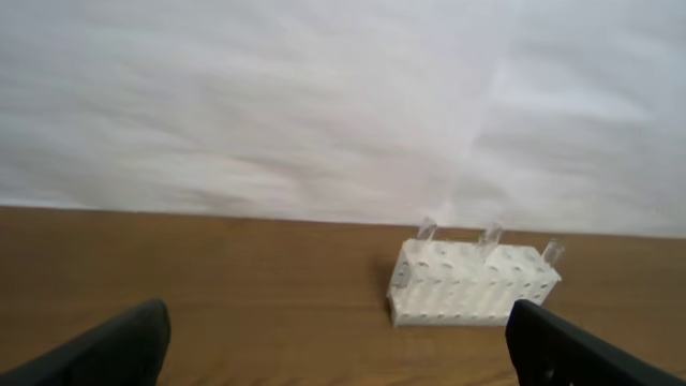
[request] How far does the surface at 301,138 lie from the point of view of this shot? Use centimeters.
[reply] approx. 49.2 cm
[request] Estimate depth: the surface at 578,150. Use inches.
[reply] approx. 21.6 in
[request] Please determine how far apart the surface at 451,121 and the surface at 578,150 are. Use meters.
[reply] approx. 0.228 m
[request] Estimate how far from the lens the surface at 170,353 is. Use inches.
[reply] approx. 13.9 in
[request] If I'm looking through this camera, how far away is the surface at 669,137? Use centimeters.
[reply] approx. 55.4 cm
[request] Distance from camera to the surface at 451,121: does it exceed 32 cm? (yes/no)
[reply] yes
